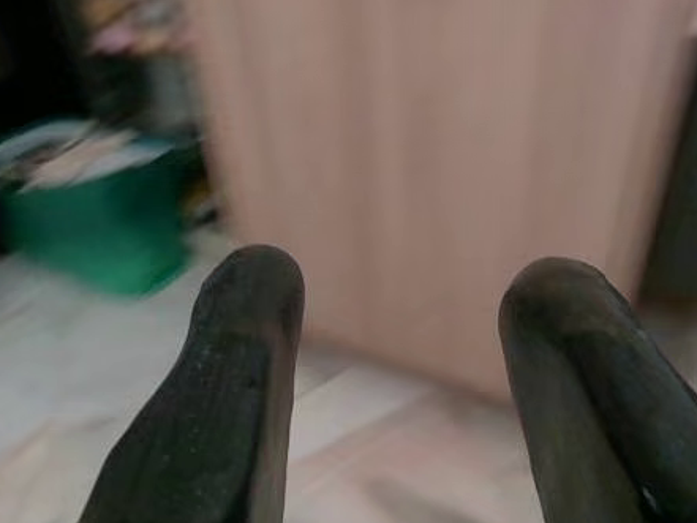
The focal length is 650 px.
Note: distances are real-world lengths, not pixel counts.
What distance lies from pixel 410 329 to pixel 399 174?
0.26 metres

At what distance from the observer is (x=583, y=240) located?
2.398 ft

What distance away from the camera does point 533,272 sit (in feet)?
0.34

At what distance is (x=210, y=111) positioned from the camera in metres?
0.90

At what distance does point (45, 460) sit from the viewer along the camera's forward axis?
1.02 meters

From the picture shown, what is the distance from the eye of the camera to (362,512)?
905 mm

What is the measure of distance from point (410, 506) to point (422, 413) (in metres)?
0.17

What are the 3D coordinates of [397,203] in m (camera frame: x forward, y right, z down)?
(0.832, 0.063, -0.075)

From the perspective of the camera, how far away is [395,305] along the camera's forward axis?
37.00 inches

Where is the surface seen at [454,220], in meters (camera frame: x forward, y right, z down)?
(0.803, 0.132, -0.051)

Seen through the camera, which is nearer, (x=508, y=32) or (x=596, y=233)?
(x=508, y=32)

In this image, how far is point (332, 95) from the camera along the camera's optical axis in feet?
2.58

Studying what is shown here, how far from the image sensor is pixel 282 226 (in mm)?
964

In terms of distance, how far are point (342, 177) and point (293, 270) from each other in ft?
2.48

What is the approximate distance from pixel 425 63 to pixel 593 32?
178 millimetres

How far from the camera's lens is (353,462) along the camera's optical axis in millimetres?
971

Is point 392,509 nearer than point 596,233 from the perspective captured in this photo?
No

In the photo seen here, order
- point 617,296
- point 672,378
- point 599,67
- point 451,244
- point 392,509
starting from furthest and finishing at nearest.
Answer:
point 392,509, point 451,244, point 599,67, point 617,296, point 672,378

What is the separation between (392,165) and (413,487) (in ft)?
1.54

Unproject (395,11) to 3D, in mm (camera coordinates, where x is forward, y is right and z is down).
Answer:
(679, 50, -264)

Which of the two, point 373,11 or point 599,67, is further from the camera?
point 373,11

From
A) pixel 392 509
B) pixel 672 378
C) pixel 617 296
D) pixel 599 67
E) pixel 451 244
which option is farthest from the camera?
pixel 392 509

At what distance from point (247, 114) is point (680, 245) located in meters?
0.62
